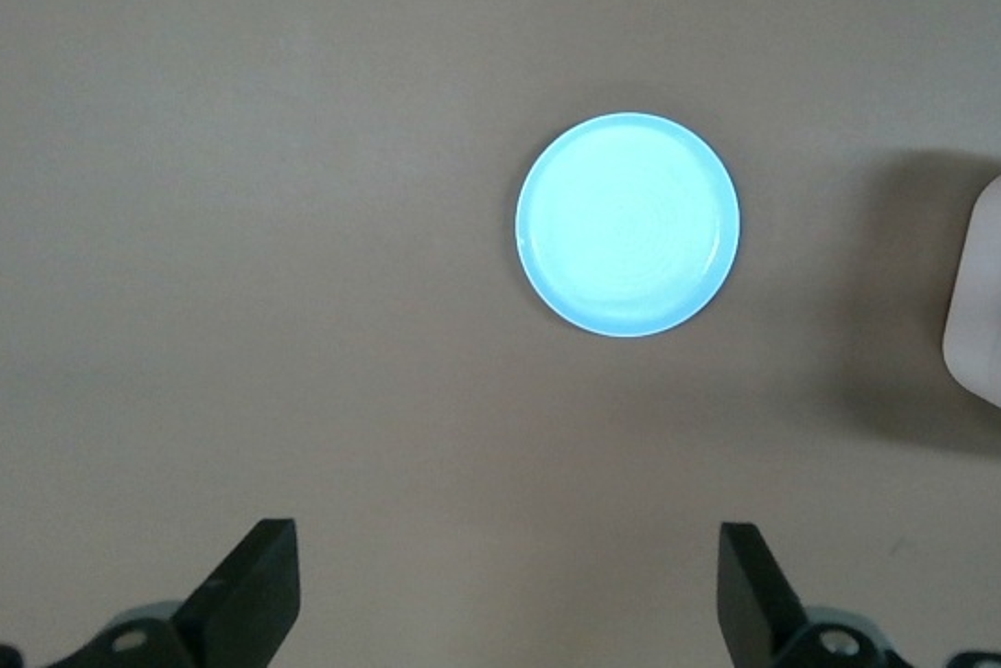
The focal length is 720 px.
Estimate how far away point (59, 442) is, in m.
0.635
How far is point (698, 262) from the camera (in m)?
0.607
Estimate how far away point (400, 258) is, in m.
0.616
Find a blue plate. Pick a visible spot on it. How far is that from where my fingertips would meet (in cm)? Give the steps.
Where the fingertips would meet: at (507, 562), depth ≈ 16.4 cm
Blue plate: at (630, 223), depth ≈ 60.6 cm
Ahead = object depth − fingertip depth = 60.6 − 16.4 = 44.2 cm
Right of the fingertips ≈ 7.6 cm
Down from the fingertips ≈ -12.1 cm
Total distance = √(ahead² + right² + down²) = √(44.2² + 7.6² + (-12.1)²) = 46.5 cm
